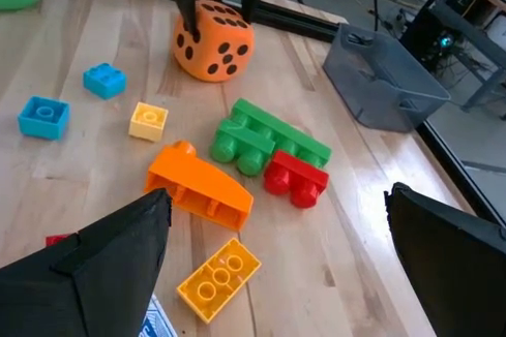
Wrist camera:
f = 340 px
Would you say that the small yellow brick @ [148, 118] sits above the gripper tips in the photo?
Yes.
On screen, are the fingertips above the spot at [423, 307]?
Yes.
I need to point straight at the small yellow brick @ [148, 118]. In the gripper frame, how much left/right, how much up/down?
Left: 12.0 centimeters and down: 3.8 centimeters.
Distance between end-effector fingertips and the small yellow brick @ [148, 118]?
27.2 centimeters.
